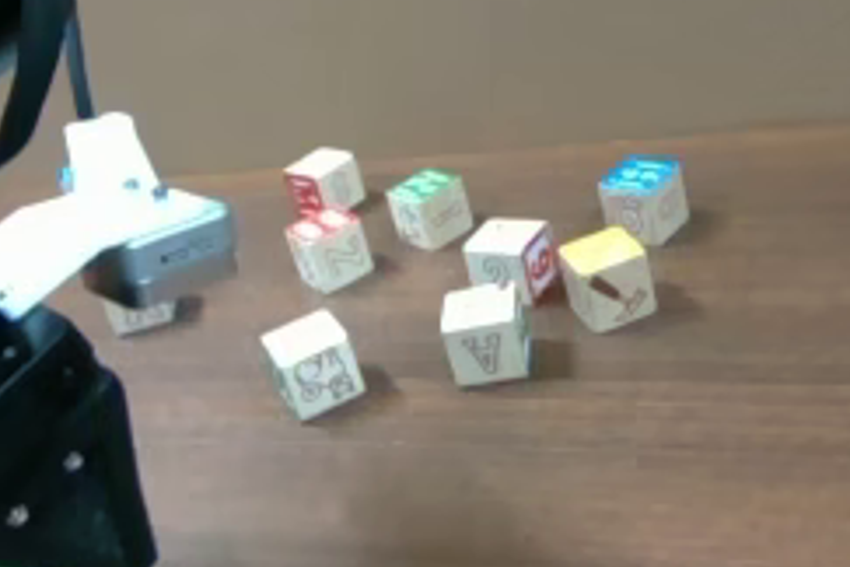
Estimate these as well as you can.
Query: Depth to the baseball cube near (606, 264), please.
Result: The camera is separated from the baseball cube near (606, 264) by 47.3 centimeters.
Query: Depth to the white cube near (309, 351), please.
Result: The camera is separated from the white cube near (309, 351) by 45.6 centimeters.
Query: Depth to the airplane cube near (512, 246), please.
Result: The camera is separated from the airplane cube near (512, 246) by 50.1 centimeters.
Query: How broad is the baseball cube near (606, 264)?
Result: The span of the baseball cube near (606, 264) from edge to edge is 3.7 centimeters.
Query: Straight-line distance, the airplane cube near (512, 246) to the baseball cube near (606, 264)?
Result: The vector from the airplane cube near (512, 246) to the baseball cube near (606, 264) has a length of 4.9 centimeters.
